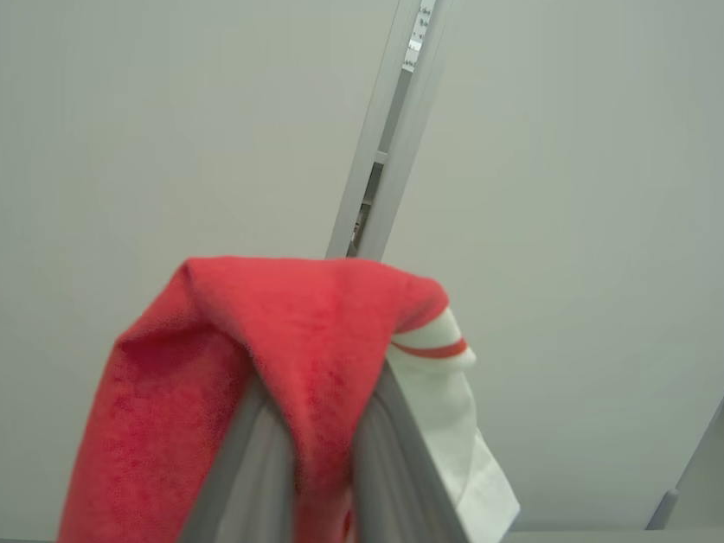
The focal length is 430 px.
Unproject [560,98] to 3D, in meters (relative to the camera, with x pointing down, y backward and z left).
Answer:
(-0.265, -0.678, -0.302)

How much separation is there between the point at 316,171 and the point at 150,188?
21.9 centimetres

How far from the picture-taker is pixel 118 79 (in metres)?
0.456

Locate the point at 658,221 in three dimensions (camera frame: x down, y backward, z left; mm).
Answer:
(-91, -827, -536)

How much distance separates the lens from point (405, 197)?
64.1 centimetres

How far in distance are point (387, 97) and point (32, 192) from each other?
470 millimetres

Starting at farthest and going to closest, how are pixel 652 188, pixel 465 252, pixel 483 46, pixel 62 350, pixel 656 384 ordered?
pixel 656 384, pixel 652 188, pixel 465 252, pixel 483 46, pixel 62 350

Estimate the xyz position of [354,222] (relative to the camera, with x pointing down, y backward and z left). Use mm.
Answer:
(-72, -629, 12)

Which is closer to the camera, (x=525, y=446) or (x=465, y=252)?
(x=465, y=252)

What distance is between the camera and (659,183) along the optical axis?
0.801 meters

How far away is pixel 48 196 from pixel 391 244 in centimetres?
46.3

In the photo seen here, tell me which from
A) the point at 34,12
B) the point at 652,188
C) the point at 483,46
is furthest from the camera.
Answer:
the point at 652,188

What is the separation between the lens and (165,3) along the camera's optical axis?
1.477 feet

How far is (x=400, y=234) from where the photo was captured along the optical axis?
655 millimetres

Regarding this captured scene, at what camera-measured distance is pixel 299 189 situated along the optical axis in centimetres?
58.0

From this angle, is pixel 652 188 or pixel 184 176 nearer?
pixel 184 176

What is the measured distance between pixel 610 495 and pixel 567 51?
3.018ft

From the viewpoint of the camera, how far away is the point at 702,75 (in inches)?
30.19

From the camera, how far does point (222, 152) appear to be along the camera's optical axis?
526 millimetres

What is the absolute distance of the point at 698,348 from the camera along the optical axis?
0.967 metres

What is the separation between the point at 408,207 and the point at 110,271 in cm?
42.7

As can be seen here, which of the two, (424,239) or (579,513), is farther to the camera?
(579,513)

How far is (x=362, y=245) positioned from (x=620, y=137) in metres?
0.469
